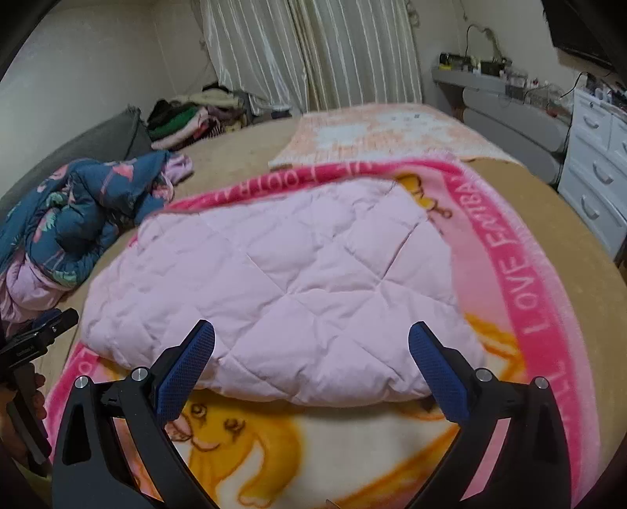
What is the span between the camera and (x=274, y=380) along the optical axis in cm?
17.3

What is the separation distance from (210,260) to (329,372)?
0.180m

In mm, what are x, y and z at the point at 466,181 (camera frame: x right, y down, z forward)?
(322, -158, 406)

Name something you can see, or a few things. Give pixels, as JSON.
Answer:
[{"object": "pink cartoon blanket", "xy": [537, 281]}]

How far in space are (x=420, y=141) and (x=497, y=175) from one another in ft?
0.946

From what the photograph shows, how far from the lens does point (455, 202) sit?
38.1cm

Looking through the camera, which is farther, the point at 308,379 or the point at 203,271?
the point at 203,271

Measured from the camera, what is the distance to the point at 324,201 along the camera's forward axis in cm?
31.3

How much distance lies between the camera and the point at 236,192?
55.9cm

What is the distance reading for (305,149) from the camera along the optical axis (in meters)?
0.772

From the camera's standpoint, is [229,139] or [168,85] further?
[168,85]

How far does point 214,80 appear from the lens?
6.293ft

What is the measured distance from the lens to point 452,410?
0.061 metres

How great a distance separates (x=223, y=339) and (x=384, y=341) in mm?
136

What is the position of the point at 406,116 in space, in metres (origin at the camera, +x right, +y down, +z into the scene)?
(0.443, -0.655, 0.917)

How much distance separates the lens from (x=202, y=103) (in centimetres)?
166.8

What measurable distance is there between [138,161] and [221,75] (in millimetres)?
1903

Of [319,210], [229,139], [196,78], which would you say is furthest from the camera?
[196,78]
